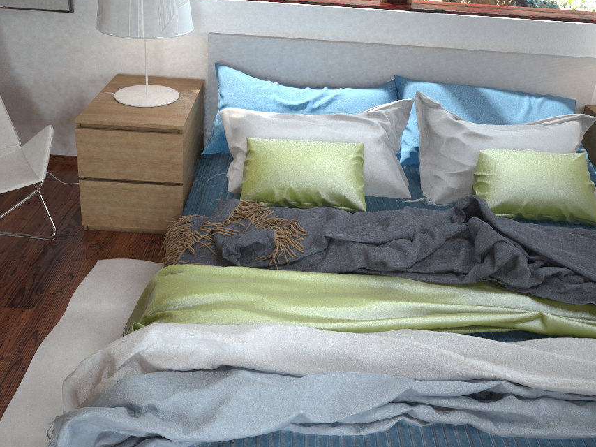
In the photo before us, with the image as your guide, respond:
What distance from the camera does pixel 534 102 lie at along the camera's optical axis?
2776 mm

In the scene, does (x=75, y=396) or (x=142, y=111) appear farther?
(x=142, y=111)

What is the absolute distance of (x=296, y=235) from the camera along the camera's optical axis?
6.56ft

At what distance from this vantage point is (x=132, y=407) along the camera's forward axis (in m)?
1.38

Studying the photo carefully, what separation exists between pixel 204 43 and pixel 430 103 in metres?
1.11

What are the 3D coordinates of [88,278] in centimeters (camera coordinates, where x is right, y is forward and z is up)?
(-78, 232, -20)

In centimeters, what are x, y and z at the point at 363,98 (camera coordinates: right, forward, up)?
(30, 271, 56)

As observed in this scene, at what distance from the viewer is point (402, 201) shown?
95.0 inches

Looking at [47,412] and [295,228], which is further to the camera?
[295,228]

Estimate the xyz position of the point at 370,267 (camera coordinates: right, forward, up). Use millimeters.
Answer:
(217, 1875, -129)

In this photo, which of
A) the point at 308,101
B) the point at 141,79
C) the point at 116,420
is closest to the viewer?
the point at 116,420

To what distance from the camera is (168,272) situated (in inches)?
71.5

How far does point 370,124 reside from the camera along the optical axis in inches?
97.6

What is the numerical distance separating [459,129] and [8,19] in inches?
83.9

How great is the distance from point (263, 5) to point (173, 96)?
608mm

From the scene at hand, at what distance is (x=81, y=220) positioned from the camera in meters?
2.69

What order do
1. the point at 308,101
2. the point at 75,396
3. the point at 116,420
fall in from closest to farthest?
the point at 116,420, the point at 75,396, the point at 308,101

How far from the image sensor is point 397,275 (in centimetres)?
185

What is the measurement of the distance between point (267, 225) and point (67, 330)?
0.75 meters

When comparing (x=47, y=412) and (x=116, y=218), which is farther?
(x=116, y=218)

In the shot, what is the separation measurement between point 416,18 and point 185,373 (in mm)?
1989

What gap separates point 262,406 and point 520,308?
82 centimetres

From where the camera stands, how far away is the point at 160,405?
1.36 meters
